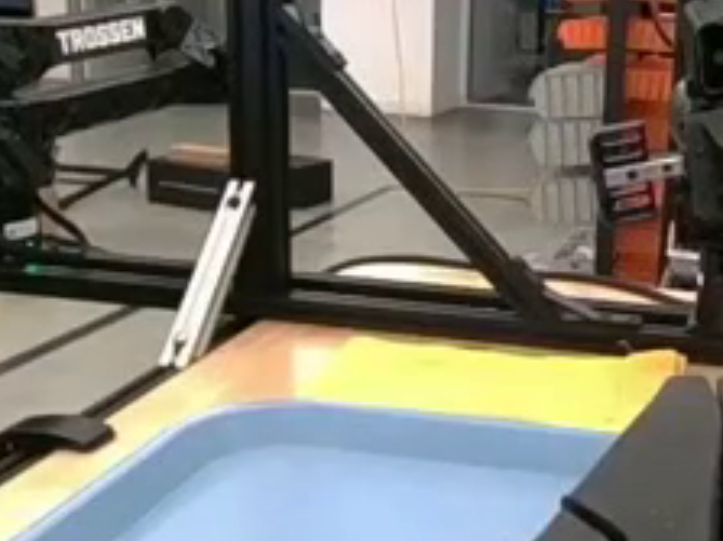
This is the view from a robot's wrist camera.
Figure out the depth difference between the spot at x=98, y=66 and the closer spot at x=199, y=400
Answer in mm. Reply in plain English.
It's 196 mm farther away.
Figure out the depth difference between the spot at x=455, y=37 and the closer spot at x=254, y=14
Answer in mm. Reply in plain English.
It's 4354 mm farther away.
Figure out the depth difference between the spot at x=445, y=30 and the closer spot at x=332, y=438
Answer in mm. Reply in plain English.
It's 4492 mm farther away.
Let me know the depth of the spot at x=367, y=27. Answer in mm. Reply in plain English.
Its depth is about 5157 mm.
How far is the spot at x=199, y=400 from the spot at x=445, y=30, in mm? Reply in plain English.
About 4615 mm.
